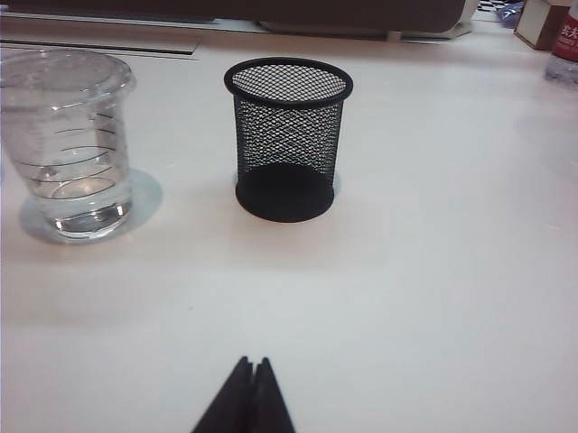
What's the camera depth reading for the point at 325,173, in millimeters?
315 mm.
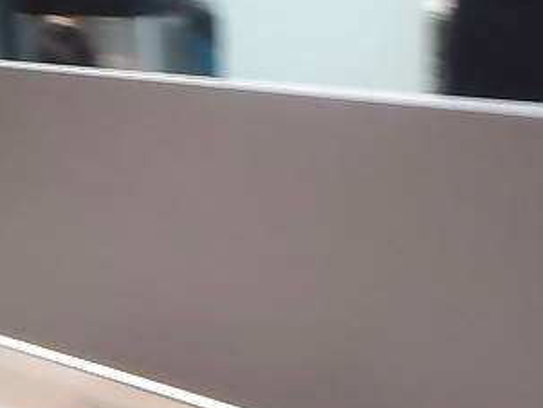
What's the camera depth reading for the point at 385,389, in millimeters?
745 mm.
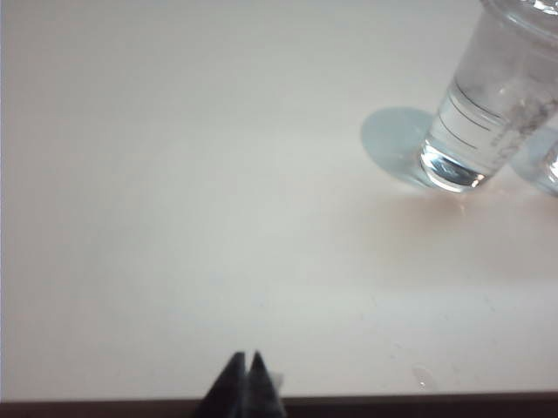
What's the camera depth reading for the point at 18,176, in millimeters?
288 mm.
